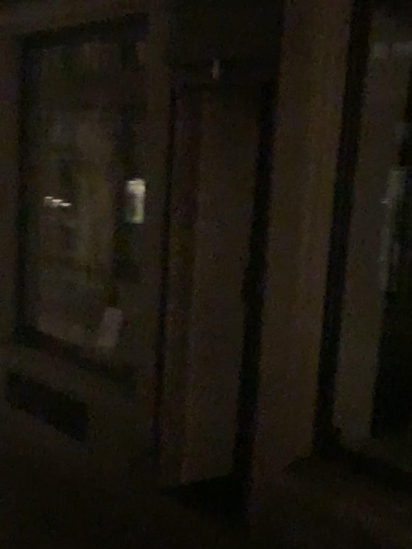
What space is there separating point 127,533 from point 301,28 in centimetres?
240

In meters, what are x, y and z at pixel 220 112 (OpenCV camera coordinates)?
(0.08, -0.84, 4.52)

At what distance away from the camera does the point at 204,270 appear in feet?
15.2

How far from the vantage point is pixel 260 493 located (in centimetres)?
380

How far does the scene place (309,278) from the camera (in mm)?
3645

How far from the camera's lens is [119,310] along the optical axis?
15.7 ft

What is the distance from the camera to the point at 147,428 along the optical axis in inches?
181

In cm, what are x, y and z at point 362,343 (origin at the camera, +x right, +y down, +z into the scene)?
(71, 32, 391)

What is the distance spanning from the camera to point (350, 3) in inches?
140

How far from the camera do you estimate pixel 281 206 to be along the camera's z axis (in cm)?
369

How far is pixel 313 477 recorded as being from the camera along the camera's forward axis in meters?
3.59

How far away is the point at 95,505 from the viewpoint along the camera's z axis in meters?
4.43

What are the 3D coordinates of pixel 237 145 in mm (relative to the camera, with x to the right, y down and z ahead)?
(164, -681, 4606)
